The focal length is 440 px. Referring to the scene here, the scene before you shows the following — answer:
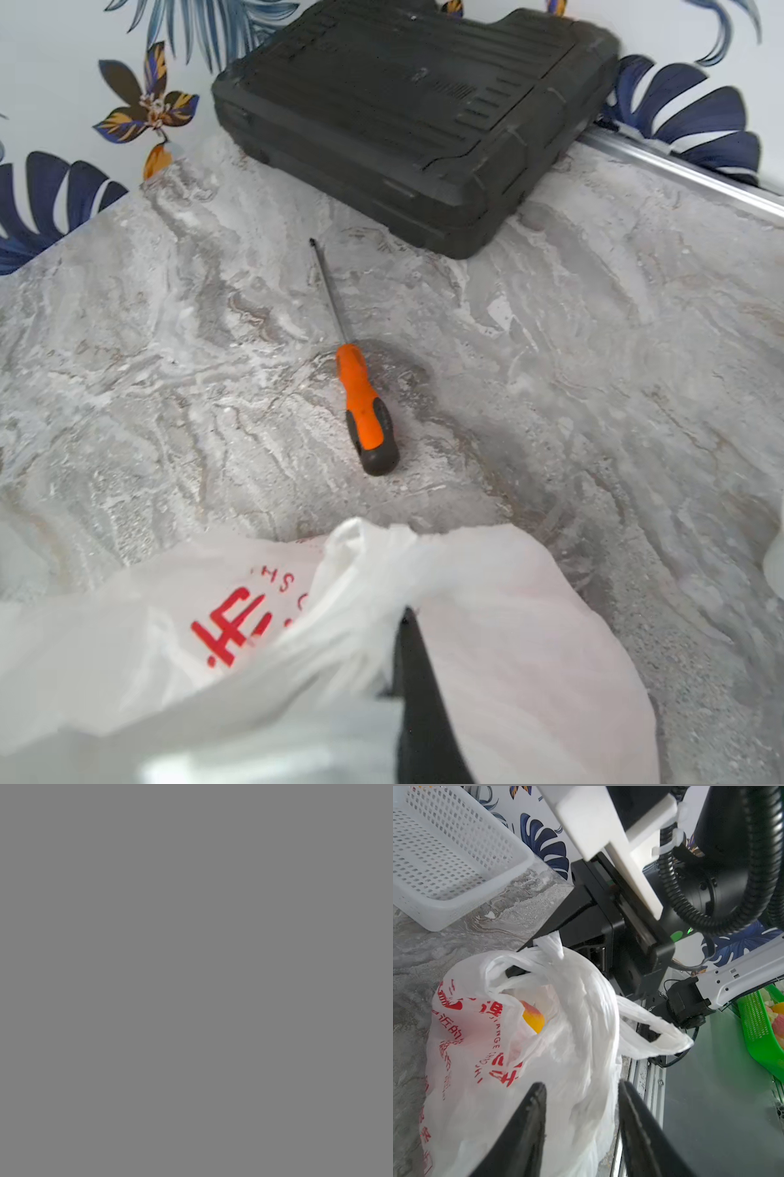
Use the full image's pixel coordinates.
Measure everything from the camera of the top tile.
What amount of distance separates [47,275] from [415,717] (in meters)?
0.606

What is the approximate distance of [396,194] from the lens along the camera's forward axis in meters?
0.391

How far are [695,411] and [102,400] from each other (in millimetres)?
497

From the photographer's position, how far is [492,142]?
14.84 inches

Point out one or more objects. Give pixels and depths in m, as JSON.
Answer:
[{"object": "orange-handled screwdriver", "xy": [363, 400], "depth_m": 0.332}]

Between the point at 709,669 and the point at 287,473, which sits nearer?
the point at 709,669

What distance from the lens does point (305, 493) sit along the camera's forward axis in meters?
0.336

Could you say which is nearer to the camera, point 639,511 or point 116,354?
point 639,511

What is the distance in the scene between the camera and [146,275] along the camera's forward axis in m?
0.474

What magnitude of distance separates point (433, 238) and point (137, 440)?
0.306m

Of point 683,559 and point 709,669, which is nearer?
point 709,669

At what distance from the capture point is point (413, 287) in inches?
16.27

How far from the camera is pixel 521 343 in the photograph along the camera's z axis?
1.211 feet

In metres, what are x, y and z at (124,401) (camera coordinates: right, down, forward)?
(-0.244, 0.008, 0.400)

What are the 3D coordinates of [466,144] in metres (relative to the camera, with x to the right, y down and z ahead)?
(0.065, -0.200, 0.378)

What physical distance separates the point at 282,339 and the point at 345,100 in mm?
236

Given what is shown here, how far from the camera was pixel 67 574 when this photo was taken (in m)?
0.333

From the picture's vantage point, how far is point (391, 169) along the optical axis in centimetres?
38.6
